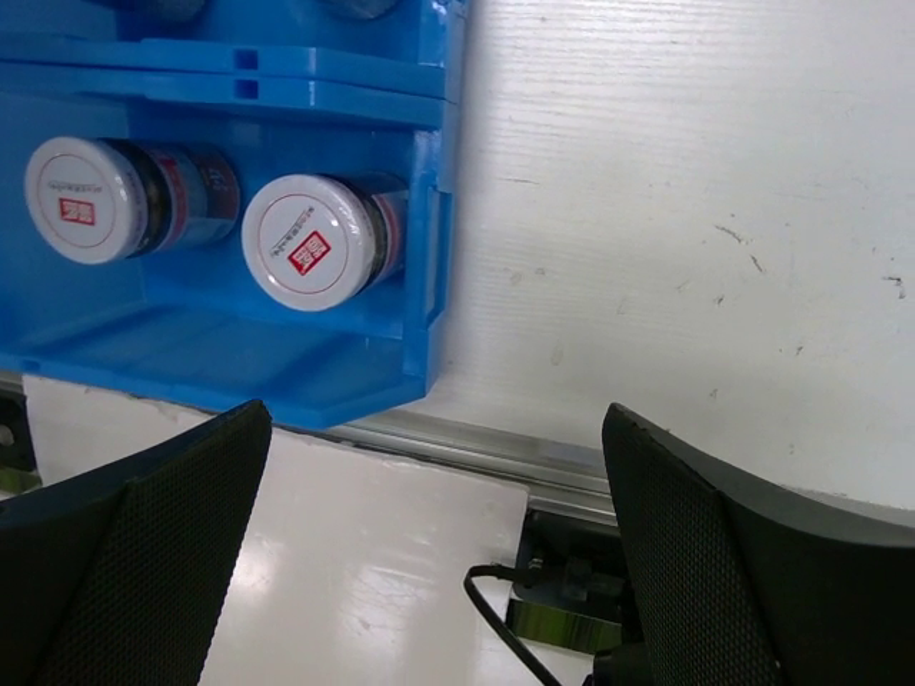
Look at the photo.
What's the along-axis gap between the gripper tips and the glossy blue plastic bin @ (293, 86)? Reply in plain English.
Along the gripper's pointing direction, the glossy blue plastic bin @ (293, 86) lies ahead of the fingertips by 134 millimetres.

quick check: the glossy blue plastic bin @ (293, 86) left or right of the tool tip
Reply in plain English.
Compared with the jaws, the glossy blue plastic bin @ (293, 86) is off to the left.

